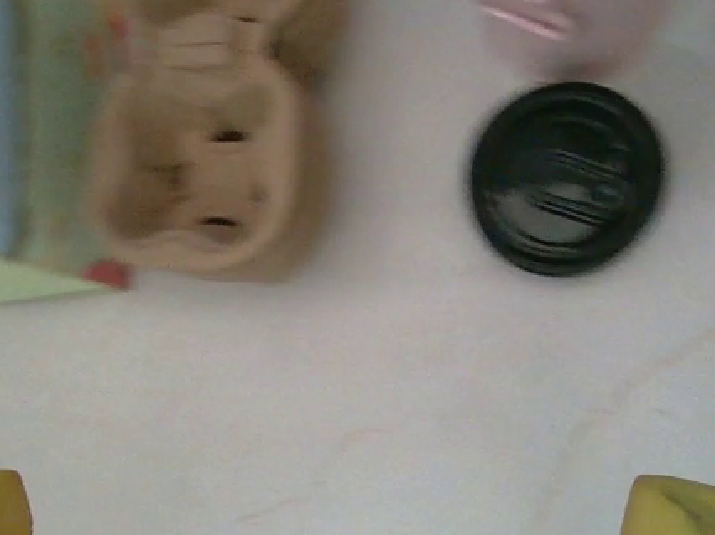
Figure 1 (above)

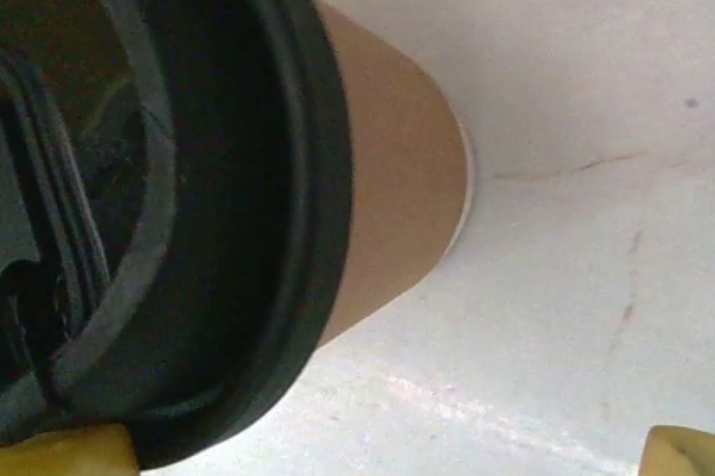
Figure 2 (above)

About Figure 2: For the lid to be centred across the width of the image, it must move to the right.
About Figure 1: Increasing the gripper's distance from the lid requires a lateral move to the left.
